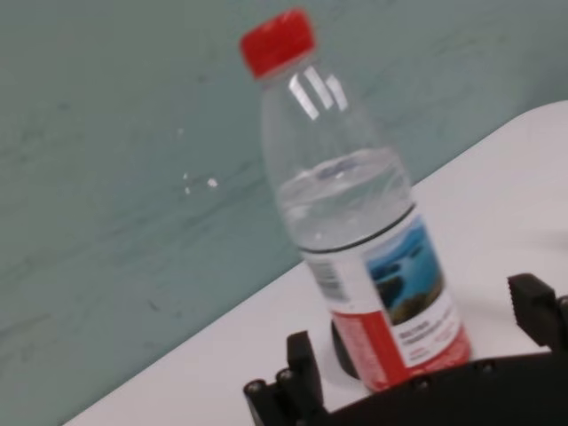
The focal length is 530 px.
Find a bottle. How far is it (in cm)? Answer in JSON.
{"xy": [340, 182], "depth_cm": 23.6}
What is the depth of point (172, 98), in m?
0.50
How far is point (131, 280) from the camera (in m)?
0.49
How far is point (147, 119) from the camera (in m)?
0.49
